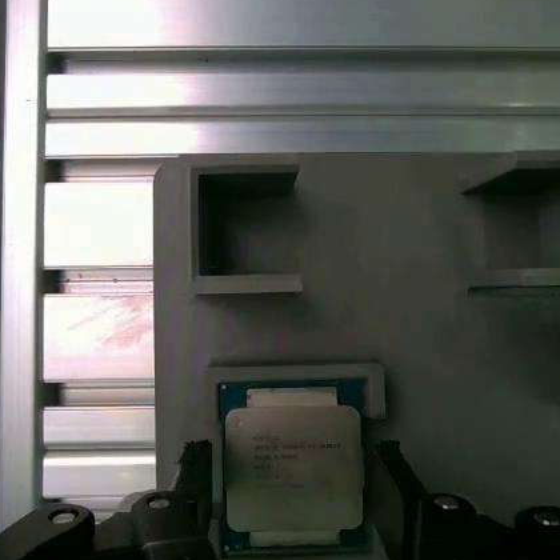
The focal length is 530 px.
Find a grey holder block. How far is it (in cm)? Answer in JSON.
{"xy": [556, 212], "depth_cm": 17.3}
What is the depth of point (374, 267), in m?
0.18
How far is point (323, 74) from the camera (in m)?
0.19
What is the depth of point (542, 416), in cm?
18.1
